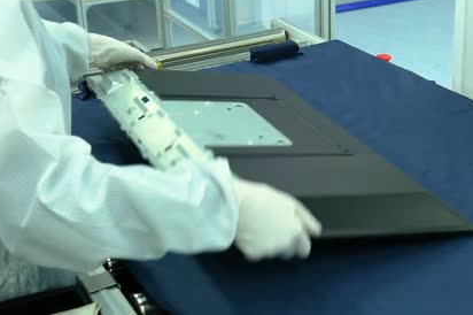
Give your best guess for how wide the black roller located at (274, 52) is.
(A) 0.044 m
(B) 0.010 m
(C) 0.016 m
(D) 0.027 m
A
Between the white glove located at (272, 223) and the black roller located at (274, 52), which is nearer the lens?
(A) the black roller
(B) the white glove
B
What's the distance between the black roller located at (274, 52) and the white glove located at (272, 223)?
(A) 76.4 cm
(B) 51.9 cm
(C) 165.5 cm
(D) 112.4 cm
D
